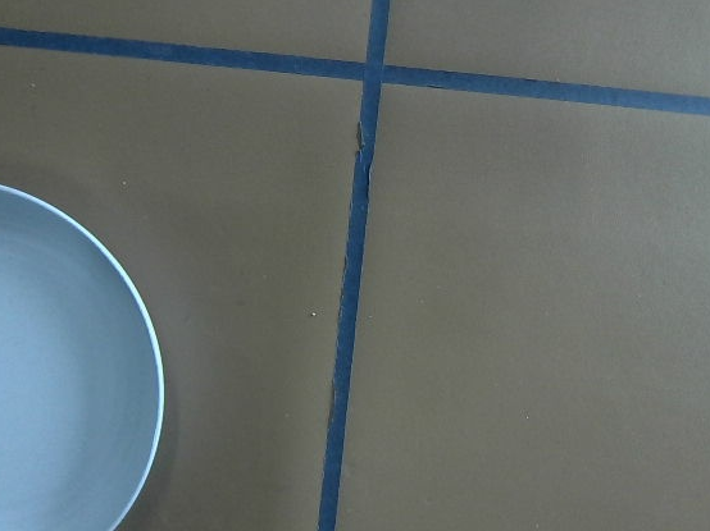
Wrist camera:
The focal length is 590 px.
Work out how far the surface at x=590, y=273 is from the camera's viewpoint.
(A) 21.2 inches (B) 13.1 inches
Answer:
(B) 13.1 inches
Find the distance between the surface at x=245, y=378 and the camera.
(A) 22.4 inches (B) 13.4 inches
Answer:
(B) 13.4 inches
Tell me how far into the scene the surface at x=5, y=122 sits, measured from the camera.
(A) 31.3 inches (B) 20.3 inches (C) 13.2 inches (D) 8.6 inches
Answer:
(C) 13.2 inches
Is the separation between the surface at x=99, y=96 and the camera under 9.1 inches?
(A) Yes (B) No
Answer:
(B) No
For this image, determine the depth of the surface at x=579, y=488.
(A) 22.1 inches (B) 8.1 inches (C) 13.4 inches
Answer:
(C) 13.4 inches
how about the surface at x=590, y=521, is it farther than 20 inches from the camera
(A) No (B) Yes
Answer:
(A) No
Give the depth of the surface at x=228, y=471 relative to the camera.
(A) 13.6 inches (B) 22.6 inches (C) 8.1 inches
Answer:
(A) 13.6 inches
how far apart the surface at x=245, y=378 and the surface at x=590, y=521
(A) 18.4 inches (B) 8.5 inches
Answer:
(B) 8.5 inches
